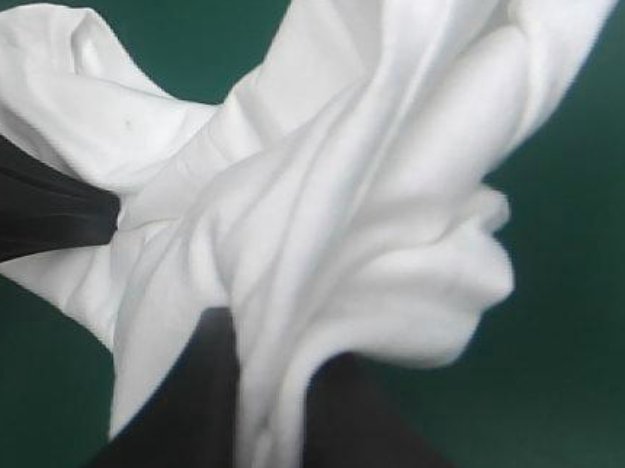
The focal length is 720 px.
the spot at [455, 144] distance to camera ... 12.0 cm
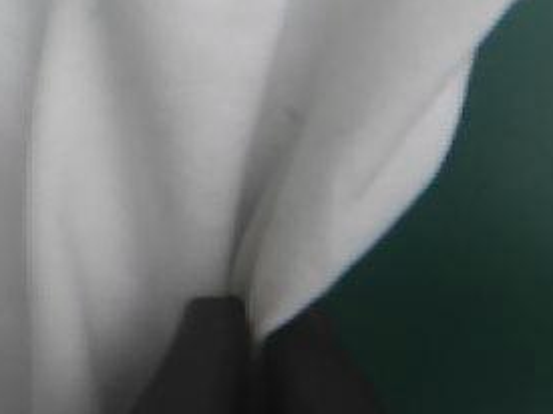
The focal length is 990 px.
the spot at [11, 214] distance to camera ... 13.1 cm
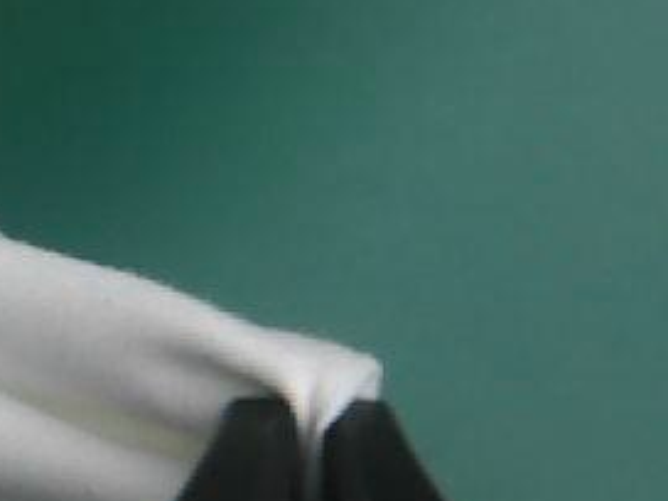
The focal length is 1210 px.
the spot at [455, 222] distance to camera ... 50.1 cm
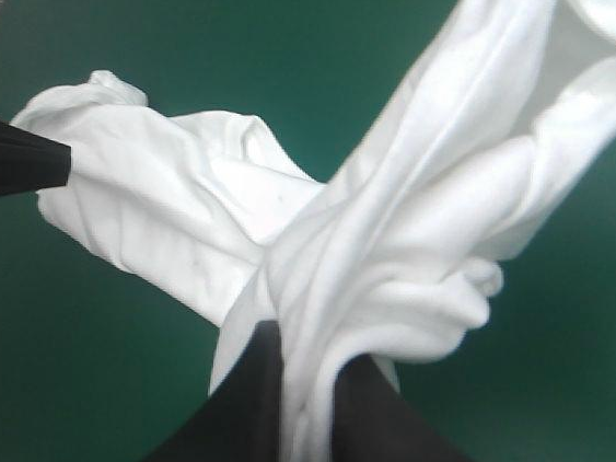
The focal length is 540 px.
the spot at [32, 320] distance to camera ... 51.0 cm
